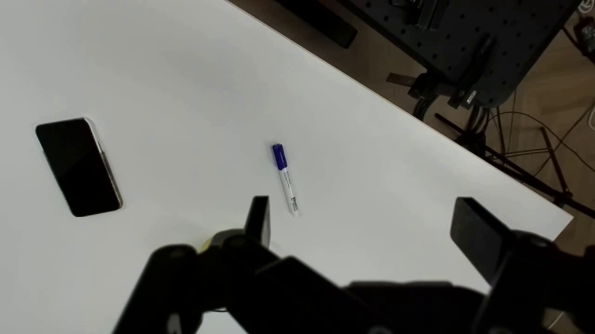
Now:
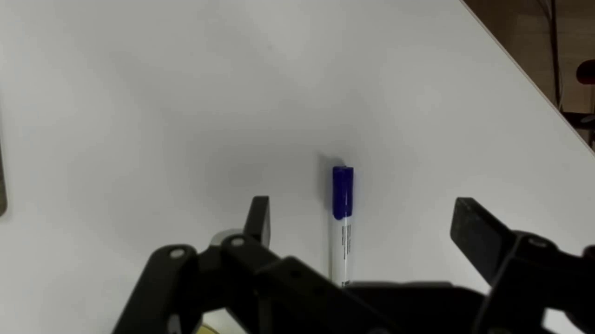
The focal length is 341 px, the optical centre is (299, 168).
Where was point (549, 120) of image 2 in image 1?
[371, 98]
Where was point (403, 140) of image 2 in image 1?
[303, 124]
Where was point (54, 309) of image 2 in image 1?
[156, 244]
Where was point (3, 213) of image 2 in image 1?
[119, 207]
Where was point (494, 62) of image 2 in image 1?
[336, 78]
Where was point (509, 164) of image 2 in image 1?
[358, 123]
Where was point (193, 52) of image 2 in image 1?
[191, 109]
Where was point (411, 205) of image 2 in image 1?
[315, 154]
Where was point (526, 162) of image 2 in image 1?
[366, 120]
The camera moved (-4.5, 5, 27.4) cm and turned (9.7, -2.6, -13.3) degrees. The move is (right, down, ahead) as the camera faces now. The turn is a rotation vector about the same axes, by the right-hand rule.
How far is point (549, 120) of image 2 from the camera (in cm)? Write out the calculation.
Match in image 1: (371, 98)
Lens distortion: small
Corrected for the turn = (371, 98) rotated by (-9.7, 2.6, 13.3) degrees = (393, 176)
Disparity in x = 393 - 549 = -156 px
Pixels from centre = 393 - 299 = 94 px
Depth = (focal length * move right - pixels from centre * move ahead) / disparity = (341 * (-4.5) - 94 * 27.4) / (-156) = (-1534.5 - 2575.6) / (-156) = -4110.1 / (-156) = 26.3 cm
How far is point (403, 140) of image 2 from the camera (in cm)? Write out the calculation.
Match in image 1: (303, 124)
Lens distortion: small
Corrected for the turn = (303, 124) rotated by (-9.7, 2.6, 13.3) degrees = (322, 185)
Disparity in x = 322 - 403 = -81 px
Pixels from centre = 322 - 299 = 23 px
Depth = (focal length * move right - pixels from centre * move ahead) / disparity = (341 * (-4.5) - 23 * 27.4) / (-81) = (-1534.5 - 630.2) / (-81) = -2164.7 / (-81) = 26.7 cm
